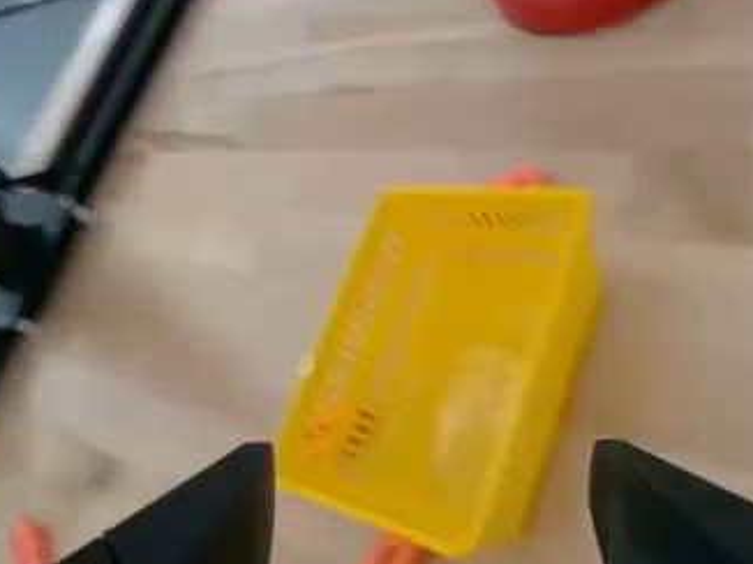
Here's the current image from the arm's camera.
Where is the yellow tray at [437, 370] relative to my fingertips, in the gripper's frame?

Right 2.2 centimeters, down 8.8 centimeters, forward 25.3 centimeters

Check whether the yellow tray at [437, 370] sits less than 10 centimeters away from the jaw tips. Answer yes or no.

No

